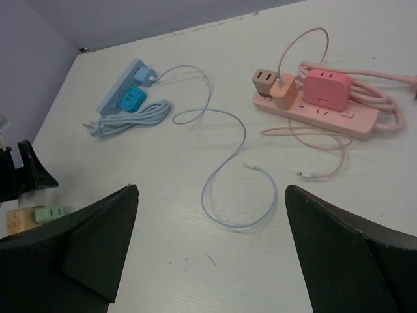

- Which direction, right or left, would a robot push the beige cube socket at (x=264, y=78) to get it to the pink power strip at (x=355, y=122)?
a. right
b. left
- a
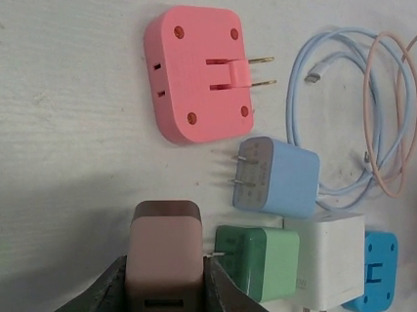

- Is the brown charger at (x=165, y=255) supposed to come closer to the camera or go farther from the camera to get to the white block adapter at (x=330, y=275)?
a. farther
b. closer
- a
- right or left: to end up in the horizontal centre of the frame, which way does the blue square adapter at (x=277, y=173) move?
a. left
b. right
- a
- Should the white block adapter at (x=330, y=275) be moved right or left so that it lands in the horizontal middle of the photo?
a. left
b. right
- a
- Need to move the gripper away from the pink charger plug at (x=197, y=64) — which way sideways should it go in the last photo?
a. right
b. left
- b
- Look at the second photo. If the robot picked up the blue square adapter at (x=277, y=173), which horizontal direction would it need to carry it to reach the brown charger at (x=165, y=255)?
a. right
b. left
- b
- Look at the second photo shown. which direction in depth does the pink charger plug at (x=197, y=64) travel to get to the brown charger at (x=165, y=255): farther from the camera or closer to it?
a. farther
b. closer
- b
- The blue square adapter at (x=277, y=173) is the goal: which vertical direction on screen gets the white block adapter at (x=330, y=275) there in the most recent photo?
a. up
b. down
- a
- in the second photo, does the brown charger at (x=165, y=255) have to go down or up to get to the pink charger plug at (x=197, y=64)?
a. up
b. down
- a
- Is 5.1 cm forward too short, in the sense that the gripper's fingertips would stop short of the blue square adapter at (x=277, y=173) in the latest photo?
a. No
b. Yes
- b
